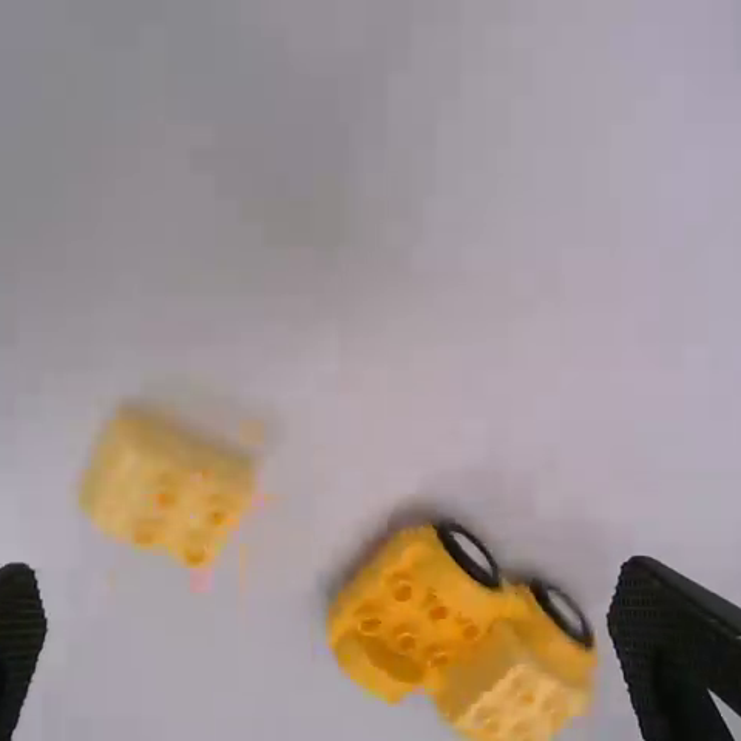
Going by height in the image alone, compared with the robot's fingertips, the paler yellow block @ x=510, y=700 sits lower.
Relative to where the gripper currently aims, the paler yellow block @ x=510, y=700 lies 57 millimeters to the right and 101 millimeters down.
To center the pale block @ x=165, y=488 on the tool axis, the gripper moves 44 millimeters to the left and 27 millimeters down.
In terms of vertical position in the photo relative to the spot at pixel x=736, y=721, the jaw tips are further up.
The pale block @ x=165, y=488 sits 82 millimeters from the gripper's fingertips.
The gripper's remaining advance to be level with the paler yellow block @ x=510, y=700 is 53 millimeters.
